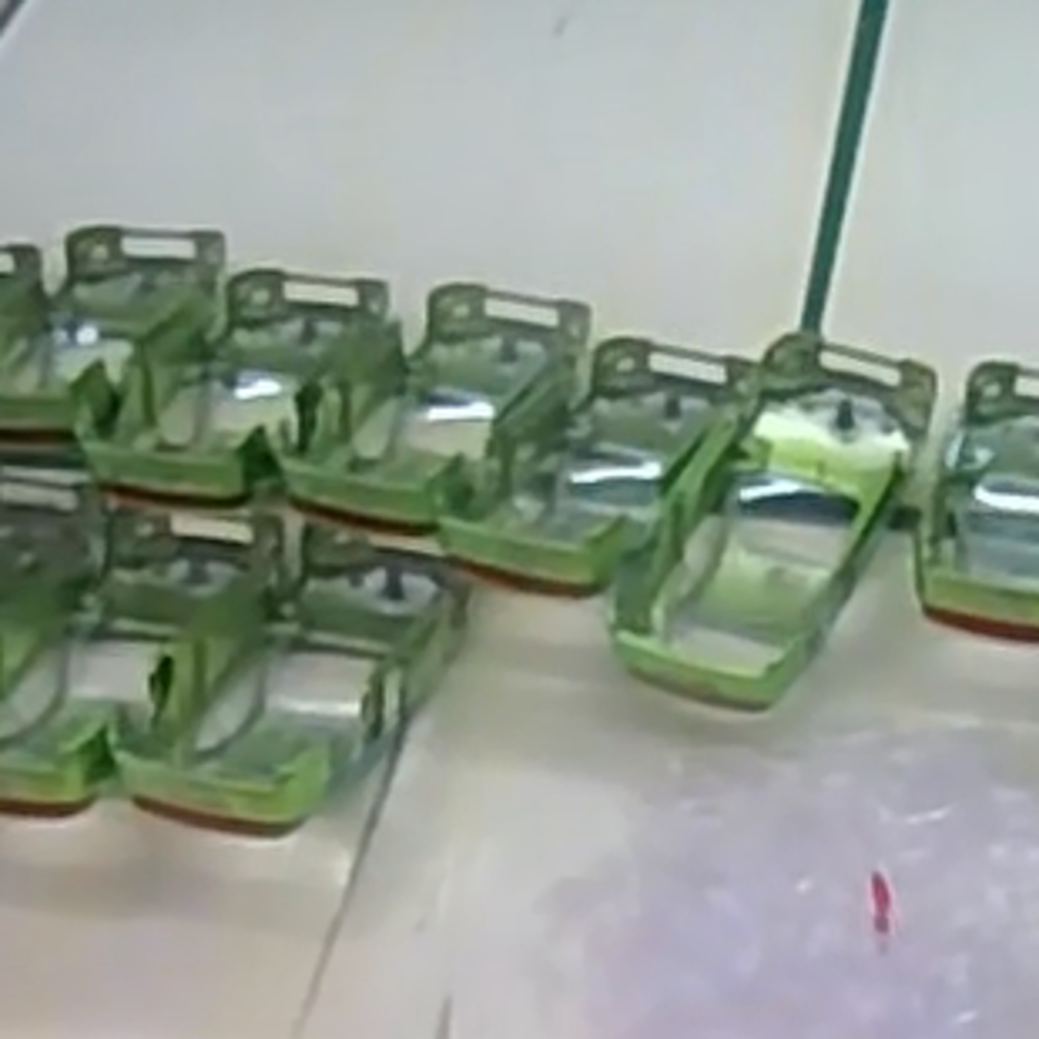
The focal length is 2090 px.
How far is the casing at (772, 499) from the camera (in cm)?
57.9
